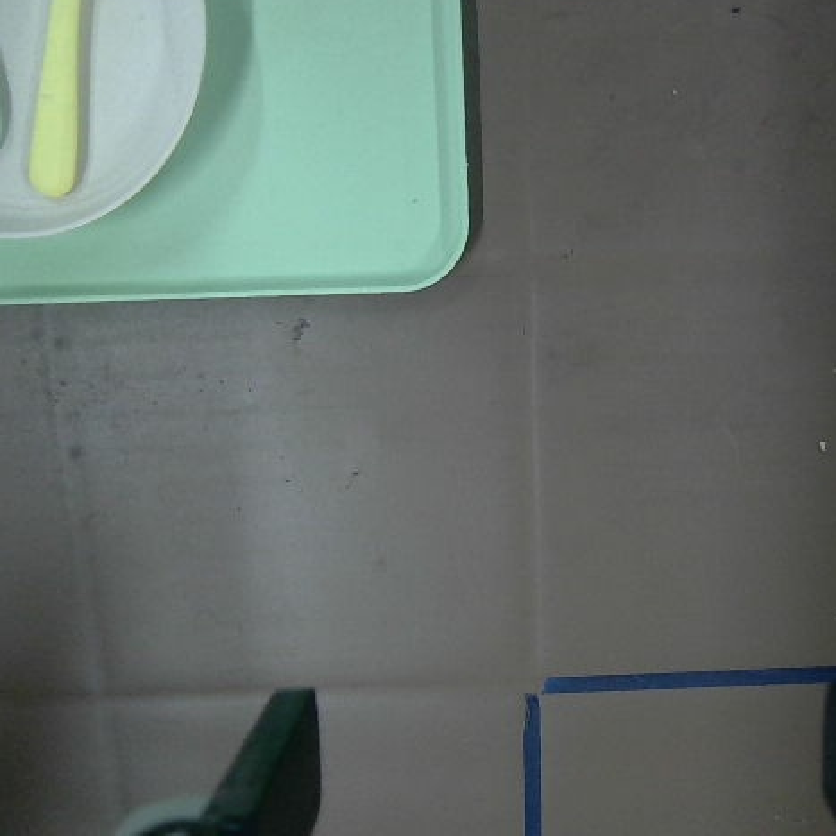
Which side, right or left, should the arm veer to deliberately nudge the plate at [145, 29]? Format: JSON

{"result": "left"}

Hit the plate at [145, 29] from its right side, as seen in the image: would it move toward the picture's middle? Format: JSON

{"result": "no"}

